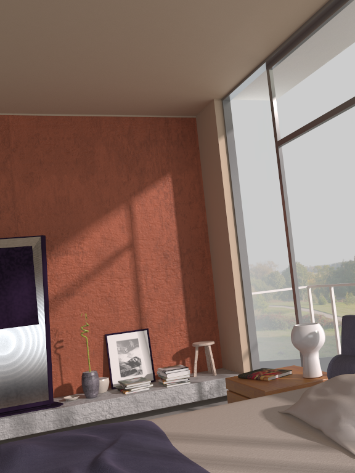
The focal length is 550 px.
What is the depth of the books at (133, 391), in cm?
536.5
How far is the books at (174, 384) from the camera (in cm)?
549.7
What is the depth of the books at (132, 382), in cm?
537.4
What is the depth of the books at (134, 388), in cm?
537.9
